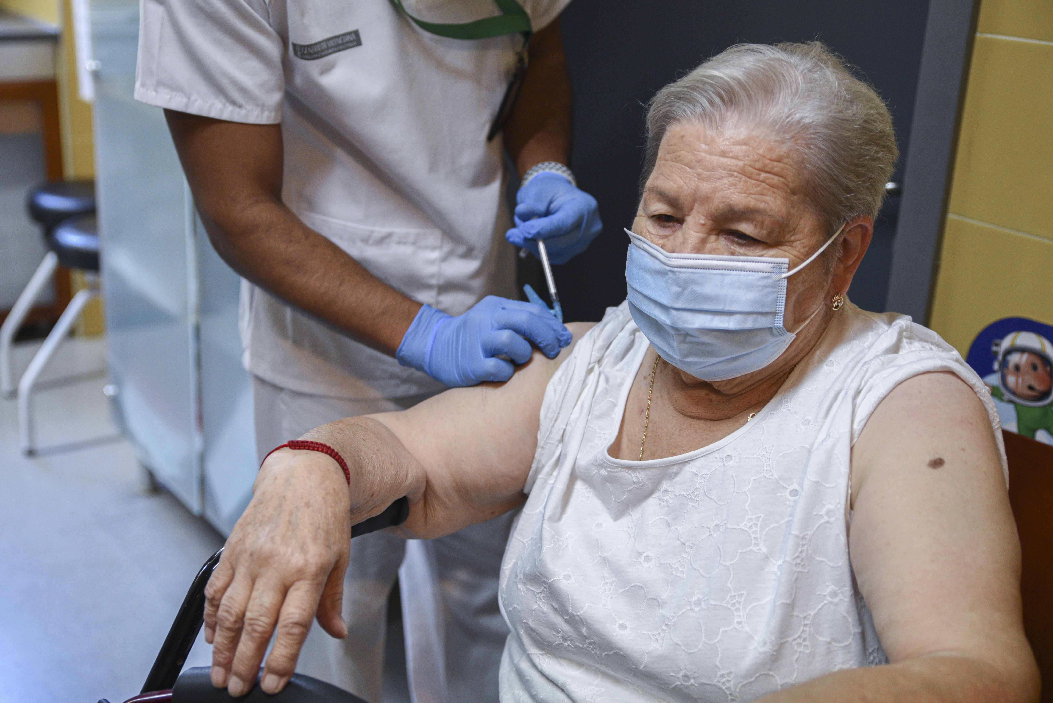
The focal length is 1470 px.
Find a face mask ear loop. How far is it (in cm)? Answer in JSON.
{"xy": [814, 255], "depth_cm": 119.9}
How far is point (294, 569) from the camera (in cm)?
117.1
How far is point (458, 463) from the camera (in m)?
1.362
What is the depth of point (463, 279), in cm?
159.8
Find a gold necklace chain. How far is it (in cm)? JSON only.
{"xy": [649, 405], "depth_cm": 132.2}
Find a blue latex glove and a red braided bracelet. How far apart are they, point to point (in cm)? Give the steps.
Blue latex glove: at (479, 340), depth ≈ 138.6 cm
Red braided bracelet: at (314, 448), depth ≈ 124.9 cm
Gap in the image plane ≈ 16.5 cm
Depth gap = 138.6 - 124.9 = 13.7 cm
Straight-line distance = sqrt(gap in the image plane^2 + depth gap^2) = sqrt(16.5^2 + 13.7^2) = 21.4 cm
